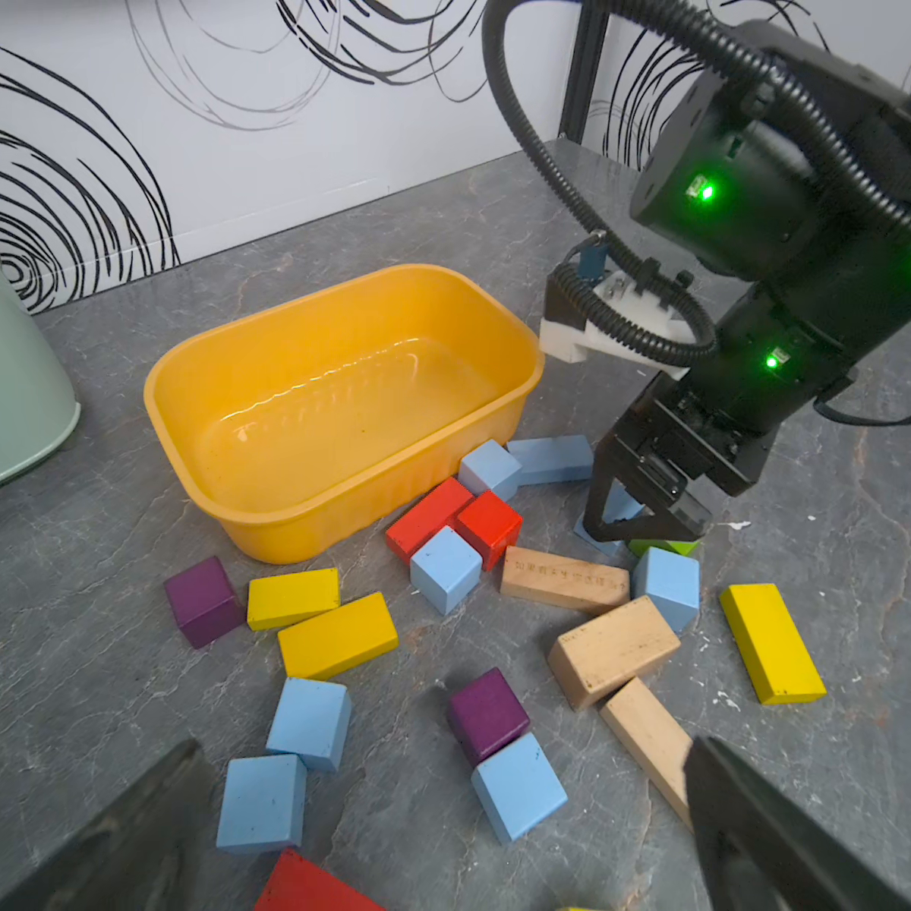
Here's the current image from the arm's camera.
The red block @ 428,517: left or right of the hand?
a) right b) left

b

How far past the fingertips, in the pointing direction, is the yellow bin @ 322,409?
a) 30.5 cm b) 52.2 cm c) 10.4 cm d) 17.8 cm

a

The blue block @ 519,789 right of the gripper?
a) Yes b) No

a

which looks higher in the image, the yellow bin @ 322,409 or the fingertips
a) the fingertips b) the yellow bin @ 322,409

b

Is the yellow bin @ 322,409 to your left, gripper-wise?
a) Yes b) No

a

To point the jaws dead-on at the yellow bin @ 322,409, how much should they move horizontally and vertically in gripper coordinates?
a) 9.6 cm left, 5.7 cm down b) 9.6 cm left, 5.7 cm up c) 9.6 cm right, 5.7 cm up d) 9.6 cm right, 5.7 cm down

a

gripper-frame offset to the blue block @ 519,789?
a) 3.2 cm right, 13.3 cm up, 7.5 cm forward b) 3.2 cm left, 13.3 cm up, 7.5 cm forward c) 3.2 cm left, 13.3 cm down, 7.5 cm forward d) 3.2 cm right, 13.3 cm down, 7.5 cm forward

d

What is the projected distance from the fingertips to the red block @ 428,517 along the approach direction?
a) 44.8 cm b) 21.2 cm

b

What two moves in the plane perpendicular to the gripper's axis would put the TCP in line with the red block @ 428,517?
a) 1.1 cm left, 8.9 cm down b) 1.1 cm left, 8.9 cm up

a

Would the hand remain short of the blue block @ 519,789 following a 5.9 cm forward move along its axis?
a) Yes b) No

a

